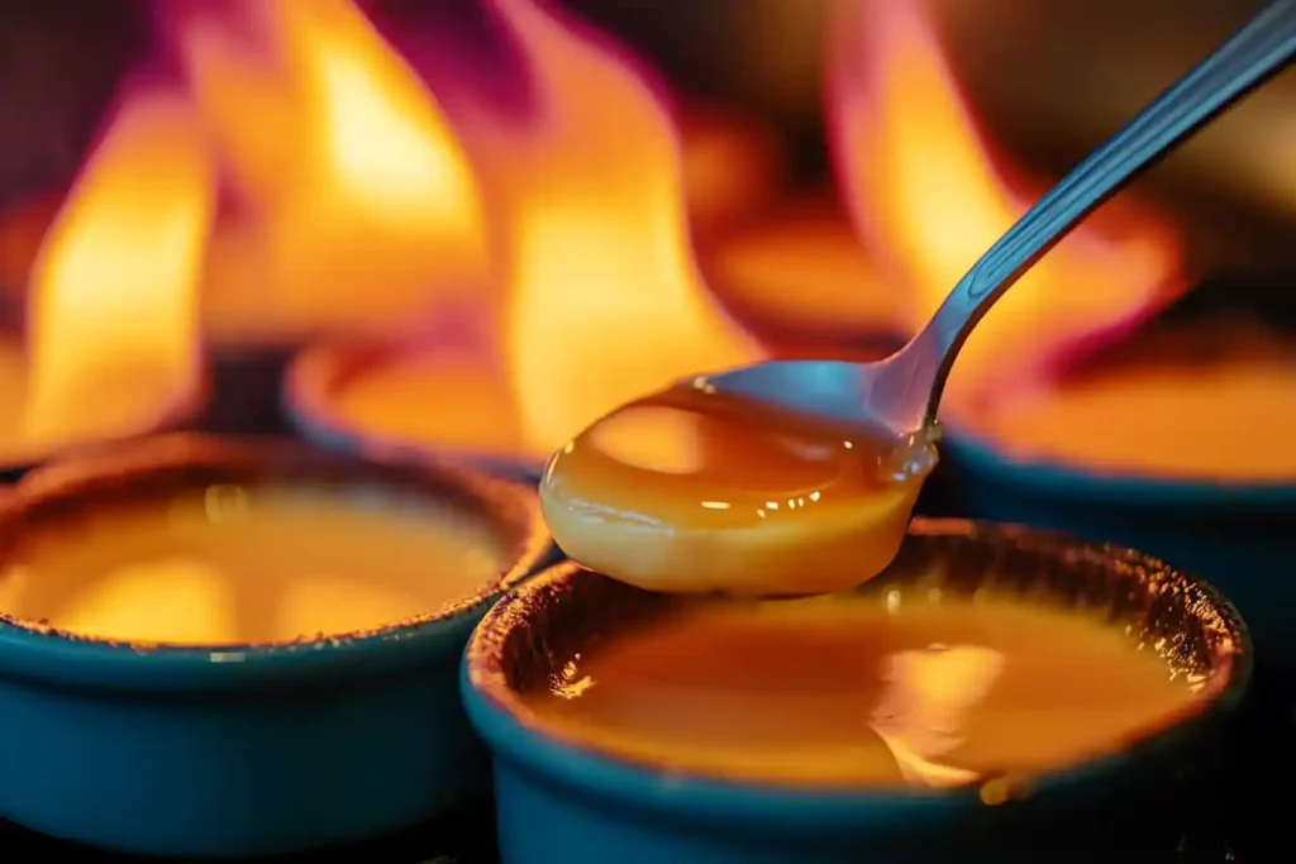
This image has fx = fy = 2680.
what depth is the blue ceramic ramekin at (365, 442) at Depth: 465mm.
